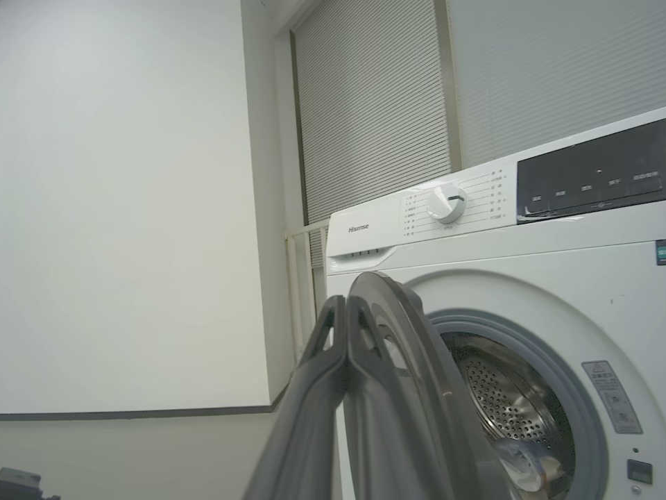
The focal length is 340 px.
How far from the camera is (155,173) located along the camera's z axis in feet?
5.086

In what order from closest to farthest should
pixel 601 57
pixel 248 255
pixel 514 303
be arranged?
1. pixel 514 303
2. pixel 601 57
3. pixel 248 255

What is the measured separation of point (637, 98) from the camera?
860 mm

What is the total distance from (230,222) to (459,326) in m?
1.248

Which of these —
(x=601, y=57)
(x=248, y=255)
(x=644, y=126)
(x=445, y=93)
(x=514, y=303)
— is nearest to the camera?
(x=644, y=126)

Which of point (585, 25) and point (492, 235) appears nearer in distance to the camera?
point (492, 235)

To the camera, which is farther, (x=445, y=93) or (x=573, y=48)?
(x=445, y=93)

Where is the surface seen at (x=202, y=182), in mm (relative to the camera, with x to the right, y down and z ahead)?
(-599, -311, 1561)

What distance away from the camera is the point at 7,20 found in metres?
1.586

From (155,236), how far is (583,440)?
5.382ft

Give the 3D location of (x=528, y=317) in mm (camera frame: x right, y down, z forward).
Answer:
(234, 80, 403)

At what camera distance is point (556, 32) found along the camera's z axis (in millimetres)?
1016

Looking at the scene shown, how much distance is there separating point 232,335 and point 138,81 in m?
1.235

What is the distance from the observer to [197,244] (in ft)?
5.095

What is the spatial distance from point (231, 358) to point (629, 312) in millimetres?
1475

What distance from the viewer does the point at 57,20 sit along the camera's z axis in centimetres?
156.2

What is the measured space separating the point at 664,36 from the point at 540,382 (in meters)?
1.043

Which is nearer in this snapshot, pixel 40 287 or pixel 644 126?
pixel 644 126

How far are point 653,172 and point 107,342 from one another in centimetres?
189.9

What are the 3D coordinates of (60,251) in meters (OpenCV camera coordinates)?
(-1.270, 0.005, 1.560)

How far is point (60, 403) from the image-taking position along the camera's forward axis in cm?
154.9

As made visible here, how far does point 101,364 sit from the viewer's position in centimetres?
155.3

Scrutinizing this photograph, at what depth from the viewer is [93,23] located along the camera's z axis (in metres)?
1.548
